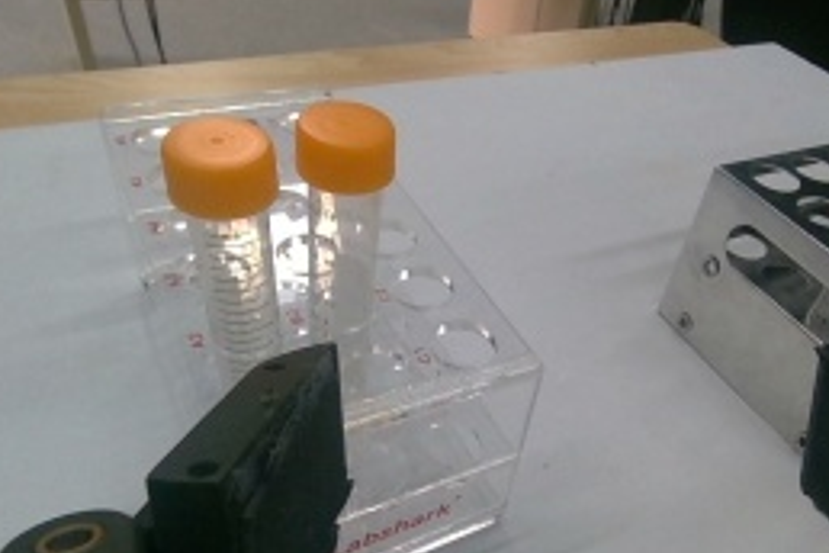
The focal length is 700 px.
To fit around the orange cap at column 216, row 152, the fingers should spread 0.8 in.
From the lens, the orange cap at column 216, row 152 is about 5.1 in away.
